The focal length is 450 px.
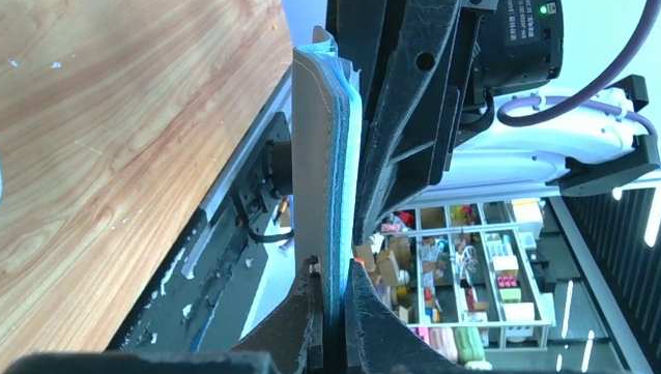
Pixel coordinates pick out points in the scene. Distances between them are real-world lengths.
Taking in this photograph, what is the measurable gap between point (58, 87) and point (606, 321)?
4.968 meters

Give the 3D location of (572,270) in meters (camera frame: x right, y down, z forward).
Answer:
(2.521, 0.876, 4.546)

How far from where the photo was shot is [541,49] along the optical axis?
26.4 centimetres

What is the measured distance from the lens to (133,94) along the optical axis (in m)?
0.302

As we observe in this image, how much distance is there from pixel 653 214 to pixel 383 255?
2.420m

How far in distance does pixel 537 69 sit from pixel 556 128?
0.143 meters

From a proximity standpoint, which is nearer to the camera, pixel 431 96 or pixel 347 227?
pixel 347 227

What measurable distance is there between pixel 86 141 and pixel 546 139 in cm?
36.9

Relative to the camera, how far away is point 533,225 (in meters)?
4.954

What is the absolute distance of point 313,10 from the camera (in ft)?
2.354

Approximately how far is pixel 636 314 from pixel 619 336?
257mm

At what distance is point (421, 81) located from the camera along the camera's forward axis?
187mm

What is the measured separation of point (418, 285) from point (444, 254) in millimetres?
636

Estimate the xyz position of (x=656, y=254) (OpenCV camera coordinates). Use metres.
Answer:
(2.759, 0.570, 3.671)

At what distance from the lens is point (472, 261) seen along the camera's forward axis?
16.329 ft

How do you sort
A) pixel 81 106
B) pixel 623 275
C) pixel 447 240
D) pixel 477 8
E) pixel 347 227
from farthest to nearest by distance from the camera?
1. pixel 447 240
2. pixel 623 275
3. pixel 81 106
4. pixel 477 8
5. pixel 347 227

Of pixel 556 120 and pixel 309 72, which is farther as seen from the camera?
pixel 556 120

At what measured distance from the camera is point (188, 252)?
34.5 centimetres

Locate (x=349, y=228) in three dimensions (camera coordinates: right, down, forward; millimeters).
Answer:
(4, 10, 104)

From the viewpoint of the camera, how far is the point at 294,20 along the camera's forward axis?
724mm

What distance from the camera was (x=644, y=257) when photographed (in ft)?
12.570

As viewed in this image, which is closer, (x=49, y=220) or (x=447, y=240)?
(x=49, y=220)

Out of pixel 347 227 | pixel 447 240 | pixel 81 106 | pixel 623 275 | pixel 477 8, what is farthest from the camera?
pixel 447 240
